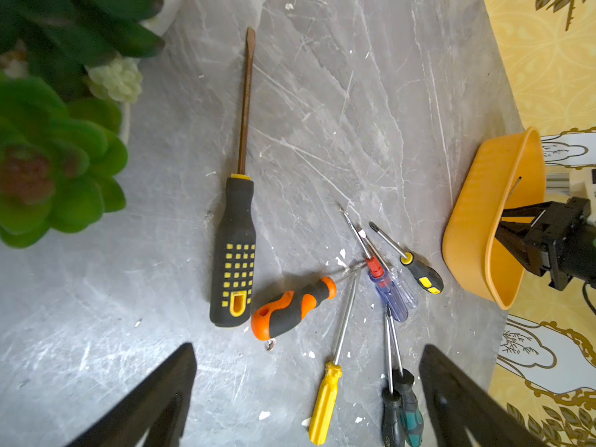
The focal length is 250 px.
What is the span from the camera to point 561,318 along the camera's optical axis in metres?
0.583

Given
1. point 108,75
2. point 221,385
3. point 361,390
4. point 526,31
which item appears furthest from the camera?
point 526,31

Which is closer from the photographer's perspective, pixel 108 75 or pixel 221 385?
pixel 108 75

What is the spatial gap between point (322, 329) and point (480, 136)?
39.9 centimetres

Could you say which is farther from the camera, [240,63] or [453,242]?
[453,242]

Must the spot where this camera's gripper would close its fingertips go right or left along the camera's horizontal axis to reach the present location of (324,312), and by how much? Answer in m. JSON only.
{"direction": "right", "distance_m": 0.024}

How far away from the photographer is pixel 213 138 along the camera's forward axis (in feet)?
0.558

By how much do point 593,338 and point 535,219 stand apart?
0.487 metres

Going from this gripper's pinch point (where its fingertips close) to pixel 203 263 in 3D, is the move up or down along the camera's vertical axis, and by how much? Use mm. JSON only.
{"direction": "up", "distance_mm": 22}

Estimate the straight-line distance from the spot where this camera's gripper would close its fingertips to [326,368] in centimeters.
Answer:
17.9

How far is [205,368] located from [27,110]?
0.172 meters

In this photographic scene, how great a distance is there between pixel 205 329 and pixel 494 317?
0.624 meters

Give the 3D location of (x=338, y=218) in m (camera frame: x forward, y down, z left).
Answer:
(0.244, -0.005, -0.040)

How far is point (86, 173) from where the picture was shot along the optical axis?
9.0 centimetres

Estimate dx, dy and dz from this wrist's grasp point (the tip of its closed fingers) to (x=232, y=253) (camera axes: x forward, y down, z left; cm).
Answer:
(6.6, -3.0, 4.4)

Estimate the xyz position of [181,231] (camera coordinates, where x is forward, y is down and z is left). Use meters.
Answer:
(0.166, 0.004, 0.076)

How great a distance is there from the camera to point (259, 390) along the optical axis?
21.5 cm

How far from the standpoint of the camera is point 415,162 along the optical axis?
30.8cm

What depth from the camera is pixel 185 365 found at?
92mm

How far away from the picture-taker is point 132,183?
148 millimetres

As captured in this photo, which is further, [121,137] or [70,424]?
[70,424]

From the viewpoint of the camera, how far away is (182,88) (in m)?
0.156

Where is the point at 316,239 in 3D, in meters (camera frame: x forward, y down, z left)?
(0.231, 0.013, -0.018)

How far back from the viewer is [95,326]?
147mm

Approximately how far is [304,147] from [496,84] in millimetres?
438

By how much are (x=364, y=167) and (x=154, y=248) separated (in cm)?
19.9

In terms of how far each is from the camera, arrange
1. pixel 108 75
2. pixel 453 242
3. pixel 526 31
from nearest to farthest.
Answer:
pixel 108 75, pixel 453 242, pixel 526 31
